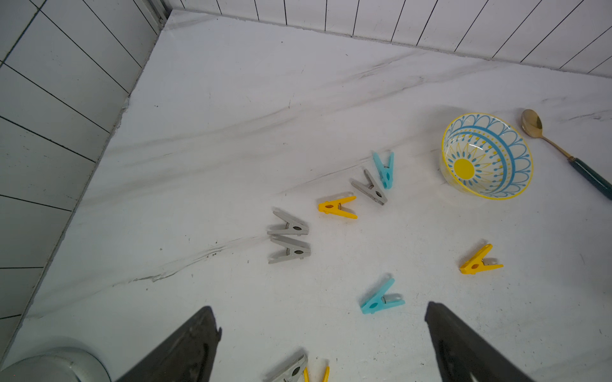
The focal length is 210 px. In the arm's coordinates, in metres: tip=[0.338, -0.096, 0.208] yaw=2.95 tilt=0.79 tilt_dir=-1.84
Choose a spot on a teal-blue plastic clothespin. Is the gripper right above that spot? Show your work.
Teal-blue plastic clothespin: at (375, 304)
Where the gripper would land: (305, 282)
Error right in the picture ≈ 0.087 m
Error up in the picture ≈ -0.024 m
Picture right, in the arm's axes = (cos(yaw), sin(yaw)) = (cos(2.95), sin(2.95)) = (-0.982, 0.190)
Picture up, in the arm's axes = (-sin(yaw), cos(yaw)) = (-0.190, -0.982)
Move = error right · picture right + error up · picture up = 0.087 · (-0.982, 0.190) + (-0.024) · (-0.190, -0.982) = (-0.081, 0.040) m
New position = tip + move = (0.338, -0.096) + (-0.081, 0.040) = (0.257, -0.056) m
Distance to move = √((-0.081)² + 0.040²) = 0.090 m
Lined up (within 0.02 m)? 0.090 ≥ 0.02, so no
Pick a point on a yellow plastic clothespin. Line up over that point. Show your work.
Yellow plastic clothespin: at (475, 265)
Where the gripper would land: (305, 282)
Error right in the picture ≈ 0.230 m
Error up in the picture ≈ 0.018 m
Picture right, in the arm's axes = (cos(yaw), sin(yaw)) = (cos(2.95), sin(2.95)) = (-0.982, 0.190)
Picture up, in the arm's axes = (-sin(yaw), cos(yaw)) = (-0.190, -0.982)
Move = error right · picture right + error up · picture up = 0.230 · (-0.982, 0.190) + 0.018 · (-0.190, -0.982) = (-0.229, 0.026) m
New position = tip + move = (0.338, -0.096) + (-0.229, 0.026) = (0.109, -0.070) m
Distance to move = √((-0.229)² + 0.026²) = 0.230 m
Lined up before the move (within 0.02 m)? 0.230 ≥ 0.02, so no
